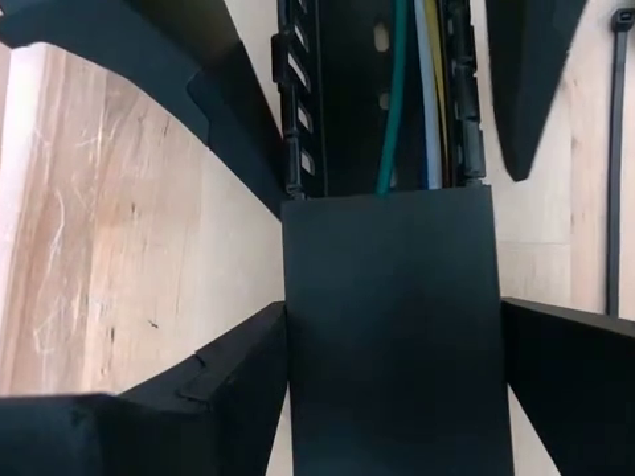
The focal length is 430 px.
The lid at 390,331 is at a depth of 9.9 cm.
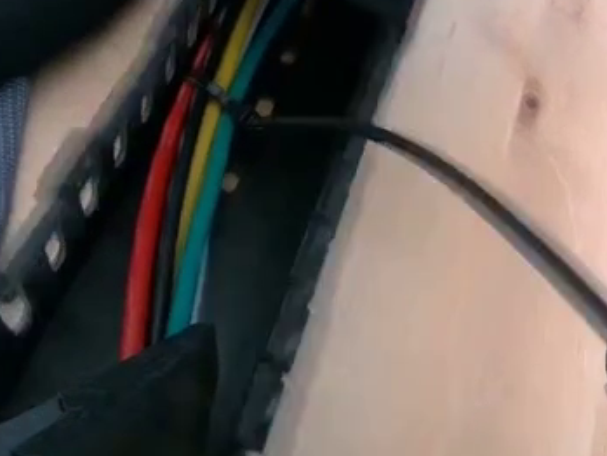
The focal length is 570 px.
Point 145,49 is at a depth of 17.2 cm.
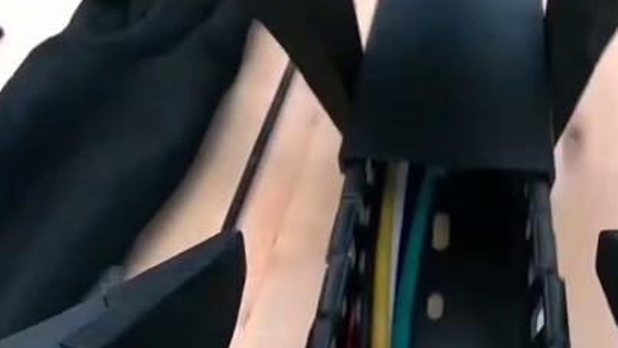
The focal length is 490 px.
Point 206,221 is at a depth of 16.8 cm.
